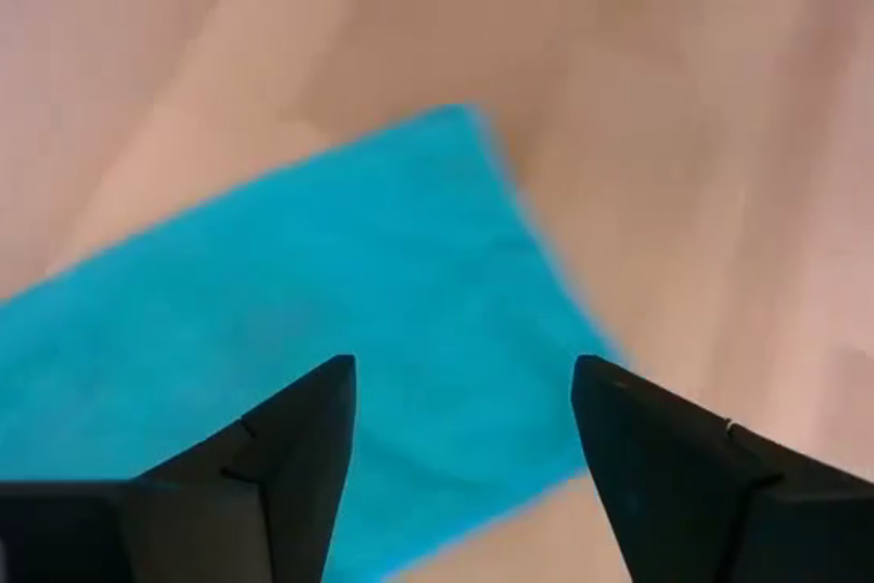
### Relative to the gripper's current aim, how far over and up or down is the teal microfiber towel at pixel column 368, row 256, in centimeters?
left by 2.8 and up by 0.4

